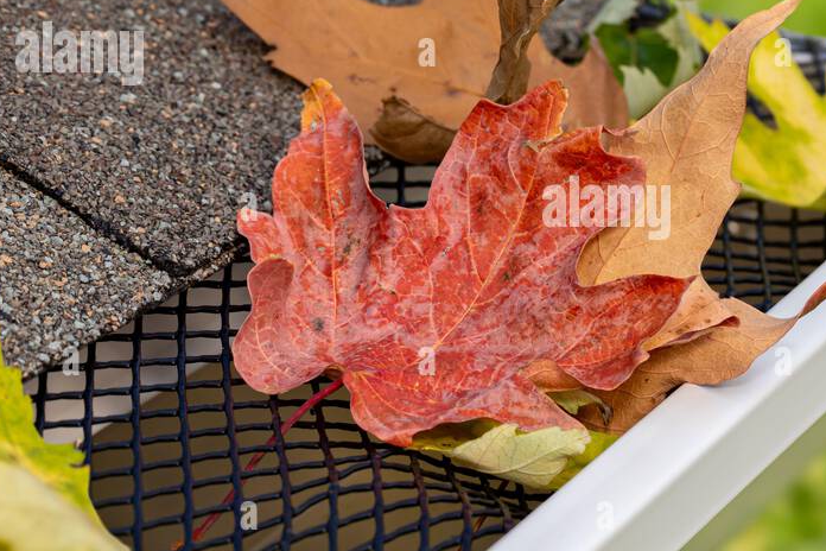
Tell me the distance from the viewpoint to the green leaf at (519,450). [centimetres]
57.3
how far away is the yellow leaf at (811,137) from the camera in this shot
[centimetres]
71.0
Now find how far the green leaf at (519,450) is from the yellow leaf at (811,137). [centimetres]
18.1
What's the straight distance from the spot at (527,252) over to the spot at (510,156), in centimetres?
2.4
Taking depth into account, what's the distance between the spot at (198,175) and the spot at (542,405), in centimetres?
12.4
Work out how far the spot at (198,175) is from the camera's viewpoint. [centimetres]
62.9
Can you tell if the spot at (527,252) is more than 100 centimeters away from the camera? Return a boolean.
false
Please tell me the depth of the spot at (510,156) as seen from the camera. [centimetres]
57.8
